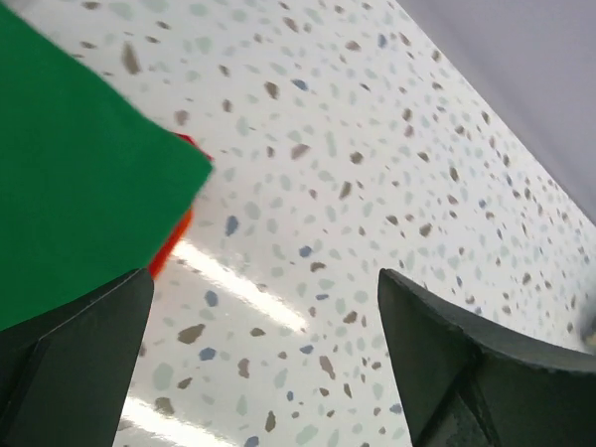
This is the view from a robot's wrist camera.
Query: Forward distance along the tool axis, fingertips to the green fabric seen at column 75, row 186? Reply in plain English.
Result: The along-axis distance from the fingertips to the green fabric seen at column 75, row 186 works out to 11.5 centimetres.
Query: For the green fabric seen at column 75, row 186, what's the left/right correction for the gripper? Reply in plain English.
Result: Seen from the wrist camera, the green fabric seen at column 75, row 186 is offset from the fingertips by 13.8 centimetres left.
